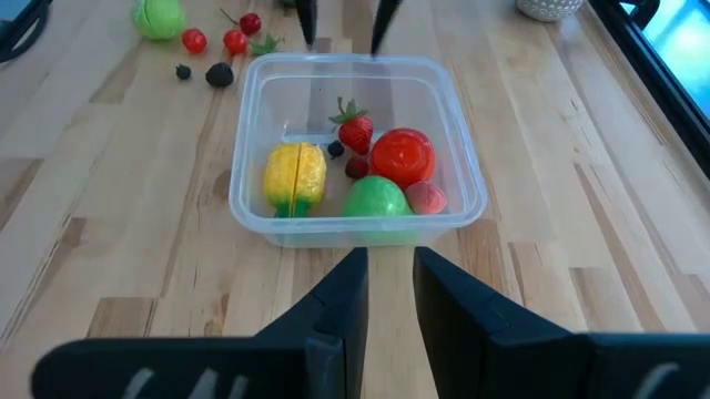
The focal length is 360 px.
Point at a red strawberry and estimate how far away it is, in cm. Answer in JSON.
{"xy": [356, 123], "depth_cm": 30.9}
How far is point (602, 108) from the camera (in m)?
0.40
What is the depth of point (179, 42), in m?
0.39
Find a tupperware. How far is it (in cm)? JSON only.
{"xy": [401, 87], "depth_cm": 32.2}
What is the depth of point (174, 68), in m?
0.36
